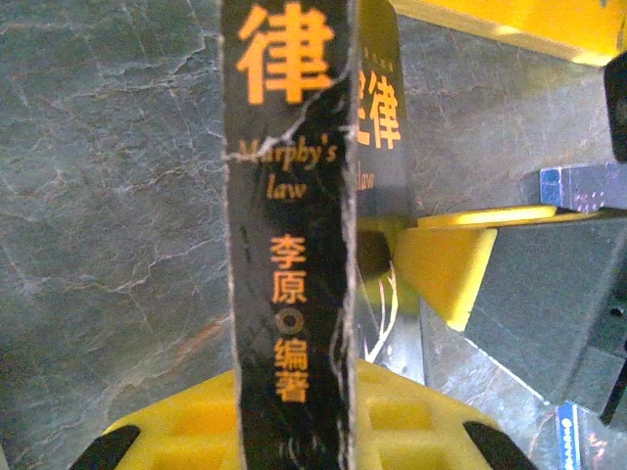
1. What distance separates the surface at (112,362) from the surface at (397,117)?
A. 0.142 m
B. 0.887 m
C. 0.482 m
D. 0.261 m
A.
2. How long would a straight line from the surface at (436,321) to the surface at (562,412) be?
A. 0.129 m
B. 0.082 m
C. 0.203 m
D. 0.053 m
A.
3. Depth ordering question: the surface at (442,377) in front of the surface at (501,281) relative to the camera?
A. Yes
B. No
B.
4. Work out how far the surface at (364,116) is from the camera's viewpoint.
A. 0.139 m
B. 0.241 m
A.
5. The surface at (501,281) to the surface at (442,377), how far?
A. 0.199 m
B. 0.051 m
C. 0.026 m
D. 0.101 m
D.
6. Does the gap between the lens and the surface at (397,117) exceed 0.091 m?
A. No
B. Yes
B.
7. Need depth of the surface at (436,321) from the camera.
A. 0.194 m
B. 0.328 m
A.
8. What distance is the surface at (112,362) from the camera at?
A. 0.123 m
B. 0.068 m
A.
